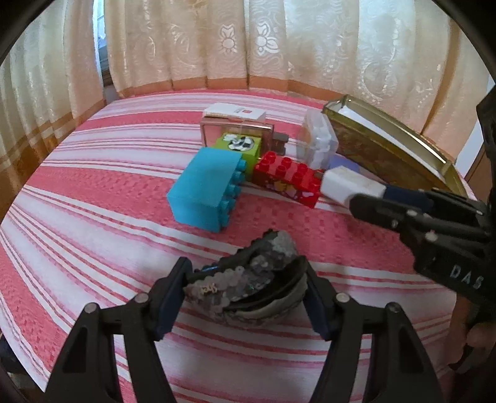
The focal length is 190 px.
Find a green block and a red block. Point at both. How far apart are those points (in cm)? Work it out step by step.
Green block: pixel (245, 144), depth ≈ 16.3 cm
Red block: pixel (290, 178), depth ≈ 15.3 cm
Difference in the image plane ≈ 4.9 cm
Depth difference = 16.3 - 15.3 = 1.0 cm
Total distance = √(difference in the image plane² + depth difference²) = √(4.9² + 1.0²) = 5.0 cm
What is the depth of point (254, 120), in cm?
20.8
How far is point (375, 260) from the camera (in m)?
0.130
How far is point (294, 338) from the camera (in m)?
0.095
